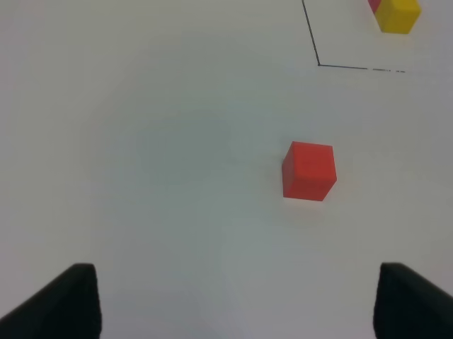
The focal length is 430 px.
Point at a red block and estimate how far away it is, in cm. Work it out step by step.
Position in the image: (308, 172)
Endpoints: (306, 199), (312, 144)
Span in pixels = sqrt((312 - 306)^2 + (199 - 144)^2) = 55 px
Real span: about 4.7 cm
Depth = focal length * real span / span in pixels = 430 * 4.7 / 55 = 36.7 cm
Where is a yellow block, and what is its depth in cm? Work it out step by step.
Position in the image: (397, 15)
Endpoints: (376, 16), (417, 16)
Span in pixels = 417 - 376 = 41 px
Real span: about 4.9 cm
Depth = focal length * real span / span in pixels = 430 * 4.9 / 41 = 51.4 cm
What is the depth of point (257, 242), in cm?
33.4
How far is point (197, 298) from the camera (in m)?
0.302
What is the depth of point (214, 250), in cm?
32.6
